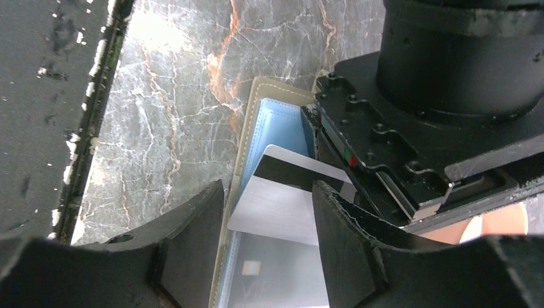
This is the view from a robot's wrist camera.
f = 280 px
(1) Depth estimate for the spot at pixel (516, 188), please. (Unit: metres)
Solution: approximately 0.095 m
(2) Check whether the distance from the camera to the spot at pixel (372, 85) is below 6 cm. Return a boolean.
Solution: false
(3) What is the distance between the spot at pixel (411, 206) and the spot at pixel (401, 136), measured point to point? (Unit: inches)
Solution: approximately 1.0 in
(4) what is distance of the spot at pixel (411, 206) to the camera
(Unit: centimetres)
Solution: approximately 8.5 cm
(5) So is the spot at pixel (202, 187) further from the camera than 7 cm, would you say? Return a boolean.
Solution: true
